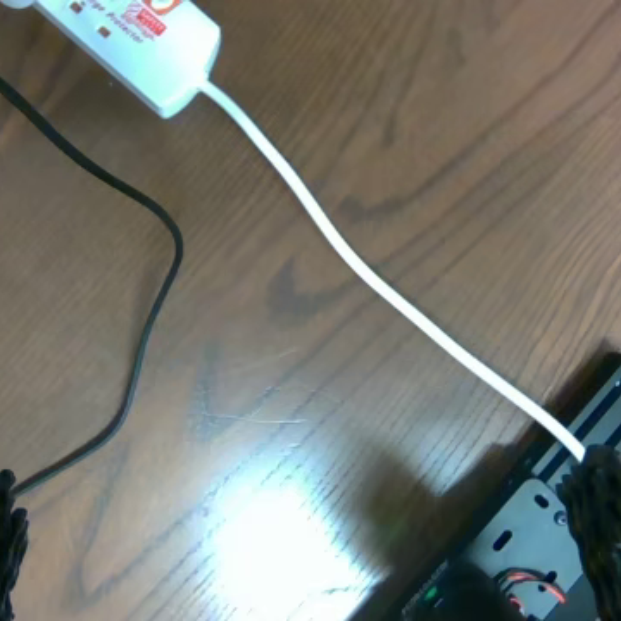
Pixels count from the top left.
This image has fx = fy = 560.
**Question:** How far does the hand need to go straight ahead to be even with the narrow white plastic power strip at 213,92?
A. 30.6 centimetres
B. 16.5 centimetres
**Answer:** A. 30.6 centimetres

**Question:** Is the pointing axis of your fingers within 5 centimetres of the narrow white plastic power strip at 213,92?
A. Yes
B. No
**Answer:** B. No

